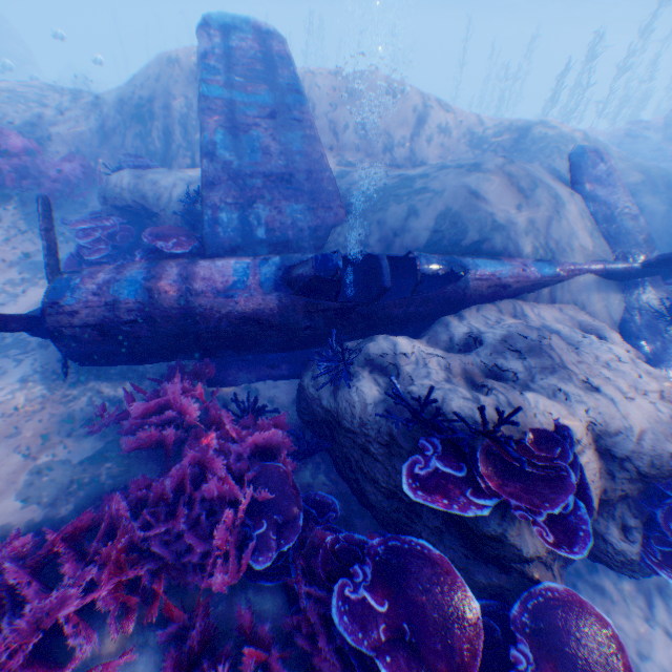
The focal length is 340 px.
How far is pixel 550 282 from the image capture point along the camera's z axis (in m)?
5.17

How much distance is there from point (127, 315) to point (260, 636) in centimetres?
371

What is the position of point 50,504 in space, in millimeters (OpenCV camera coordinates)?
(-3034, 1794, 3576)

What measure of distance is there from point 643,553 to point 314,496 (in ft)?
10.9

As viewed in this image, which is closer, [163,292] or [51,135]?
[163,292]

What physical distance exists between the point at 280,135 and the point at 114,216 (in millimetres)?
3782

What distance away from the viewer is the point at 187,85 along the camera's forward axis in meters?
9.09

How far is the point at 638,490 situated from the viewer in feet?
10.9

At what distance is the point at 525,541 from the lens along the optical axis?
2820 millimetres

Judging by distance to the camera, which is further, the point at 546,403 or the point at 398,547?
the point at 546,403

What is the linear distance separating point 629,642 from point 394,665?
10.5 feet

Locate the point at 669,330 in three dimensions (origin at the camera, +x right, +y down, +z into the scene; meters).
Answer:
(5.36, -0.09, 5.41)

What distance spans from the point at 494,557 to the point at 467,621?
34.1 inches

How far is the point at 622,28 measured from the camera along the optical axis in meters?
49.2

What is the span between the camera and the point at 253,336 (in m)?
4.64

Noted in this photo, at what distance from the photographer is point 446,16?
53594 mm

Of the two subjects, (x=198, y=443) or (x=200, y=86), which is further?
(x=200, y=86)

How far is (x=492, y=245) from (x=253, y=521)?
494 centimetres

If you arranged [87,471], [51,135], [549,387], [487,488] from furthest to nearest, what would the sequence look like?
[51,135] → [87,471] → [549,387] → [487,488]

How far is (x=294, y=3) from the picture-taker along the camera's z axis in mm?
56719

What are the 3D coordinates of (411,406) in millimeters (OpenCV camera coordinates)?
(689, 650, 3082)

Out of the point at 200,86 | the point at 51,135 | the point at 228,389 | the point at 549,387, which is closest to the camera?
the point at 549,387

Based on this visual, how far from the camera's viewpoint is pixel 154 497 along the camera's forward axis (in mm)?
3445
